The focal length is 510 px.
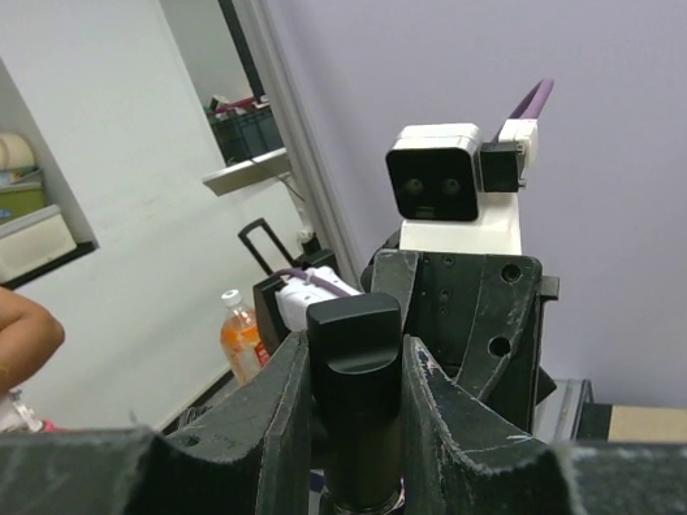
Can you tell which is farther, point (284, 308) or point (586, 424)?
point (586, 424)

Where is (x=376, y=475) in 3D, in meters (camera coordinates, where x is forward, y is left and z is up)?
(0.142, -0.009, -0.062)

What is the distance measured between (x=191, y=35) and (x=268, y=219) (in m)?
1.08

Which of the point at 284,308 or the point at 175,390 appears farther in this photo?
the point at 175,390

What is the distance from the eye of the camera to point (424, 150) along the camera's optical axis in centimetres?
22.8

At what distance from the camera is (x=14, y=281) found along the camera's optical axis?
2.05 m

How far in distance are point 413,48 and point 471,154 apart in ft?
1.38

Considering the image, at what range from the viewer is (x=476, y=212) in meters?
0.24

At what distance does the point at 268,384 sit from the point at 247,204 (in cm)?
296.4

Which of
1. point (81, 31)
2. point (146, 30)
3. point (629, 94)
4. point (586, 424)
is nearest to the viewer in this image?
point (629, 94)

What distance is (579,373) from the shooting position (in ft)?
2.18

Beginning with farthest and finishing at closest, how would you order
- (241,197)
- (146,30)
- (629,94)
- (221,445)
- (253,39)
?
(241,197), (146,30), (253,39), (629,94), (221,445)

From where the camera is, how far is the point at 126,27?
2541 mm

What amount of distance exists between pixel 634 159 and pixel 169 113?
2536 millimetres

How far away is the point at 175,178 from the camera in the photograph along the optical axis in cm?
265.5

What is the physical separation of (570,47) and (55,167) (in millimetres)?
2252

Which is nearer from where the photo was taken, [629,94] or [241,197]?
[629,94]

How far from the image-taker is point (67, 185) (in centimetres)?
224.3

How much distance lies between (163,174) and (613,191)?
2397 mm

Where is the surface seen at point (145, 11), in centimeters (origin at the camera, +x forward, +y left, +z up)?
(263.3, 98.7, 122.6)

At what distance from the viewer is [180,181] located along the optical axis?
2.68 m

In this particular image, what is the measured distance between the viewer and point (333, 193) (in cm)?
73.2

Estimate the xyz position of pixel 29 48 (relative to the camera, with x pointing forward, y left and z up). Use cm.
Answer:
(217.7, 129.0, 85.6)
